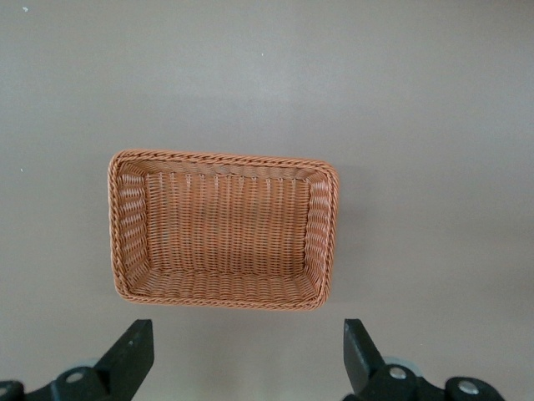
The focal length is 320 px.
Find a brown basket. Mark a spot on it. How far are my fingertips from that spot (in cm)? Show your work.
Where the fingertips would meet: at (249, 326), depth ≈ 16.4 cm
Brown basket: at (212, 229), depth ≈ 54.3 cm
Forward = object depth − fingertip depth = 54.3 − 16.4 = 37.9 cm
Right of the fingertips ≈ -8.6 cm
Down from the fingertips ≈ -2.0 cm
Straight-line distance = √(forward² + right² + down²) = √(37.9² + (-8.6)² + (-2.0)²) = 38.9 cm
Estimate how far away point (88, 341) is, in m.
0.571
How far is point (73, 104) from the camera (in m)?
0.502
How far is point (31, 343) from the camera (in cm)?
56.9
